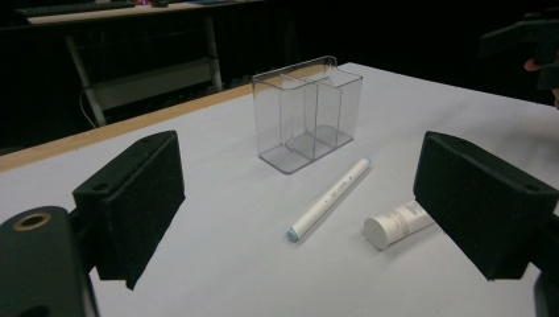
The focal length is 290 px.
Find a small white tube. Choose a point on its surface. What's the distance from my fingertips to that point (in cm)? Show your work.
Where the fingertips would meet: at (305, 163), depth ≈ 11.2 cm
Small white tube: at (397, 223), depth ≈ 23.2 cm
Forward = object depth - fingertip depth = 23.2 - 11.2 = 12.0 cm
Right of the fingertips ≈ 8.6 cm
Down from the fingertips ≈ 5.1 cm
Distance = √(forward² + right² + down²) = √(12.0² + 8.6² + 5.1²) = 15.6 cm
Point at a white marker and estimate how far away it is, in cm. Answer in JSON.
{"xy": [299, 227], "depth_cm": 24.9}
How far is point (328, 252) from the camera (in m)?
0.239
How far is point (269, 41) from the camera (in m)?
2.668
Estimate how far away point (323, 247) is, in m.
0.244
